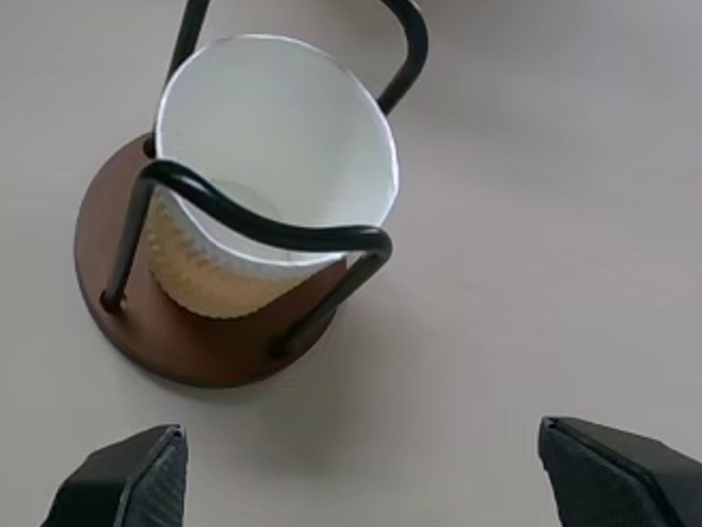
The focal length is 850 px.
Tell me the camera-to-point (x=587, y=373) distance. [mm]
368mm

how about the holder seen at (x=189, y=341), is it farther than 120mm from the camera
yes

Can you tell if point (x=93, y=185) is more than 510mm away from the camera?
no

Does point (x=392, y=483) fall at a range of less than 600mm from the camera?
yes

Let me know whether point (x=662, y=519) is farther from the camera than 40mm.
yes

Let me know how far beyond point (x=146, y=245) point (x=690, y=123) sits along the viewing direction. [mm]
145mm

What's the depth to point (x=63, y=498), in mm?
75mm

